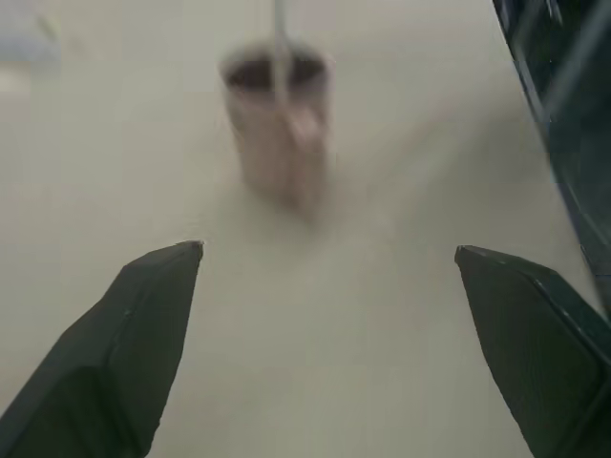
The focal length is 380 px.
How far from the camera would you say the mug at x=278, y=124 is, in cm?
27cm.
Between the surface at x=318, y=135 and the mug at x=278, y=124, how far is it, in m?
0.03m.
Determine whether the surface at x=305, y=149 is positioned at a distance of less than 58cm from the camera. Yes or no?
Yes.
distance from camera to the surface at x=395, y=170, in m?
0.32m.
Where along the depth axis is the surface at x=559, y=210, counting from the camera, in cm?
29cm.
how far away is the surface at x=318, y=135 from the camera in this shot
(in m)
0.28m.
